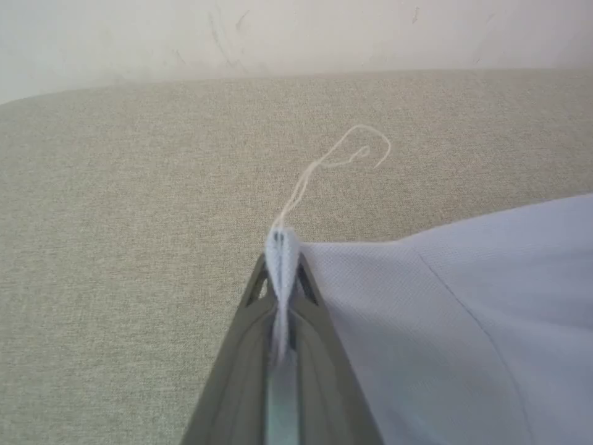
Distance of the surface at 459,389 from the lens (metres)? Return JSON.
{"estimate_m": 0.145}
Distance of the surface at 144,249 from the lens (metres)? Return JSON.
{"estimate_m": 0.193}
Distance of the surface at 291,207 from the lens (metres)? Return JSON.
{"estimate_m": 0.206}
Distance of the surface at 116,36 from the lens (metres)? Return JSON.
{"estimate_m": 0.394}
Distance of the surface at 357,167 from the lens (metres)? Return JSON.
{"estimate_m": 0.229}
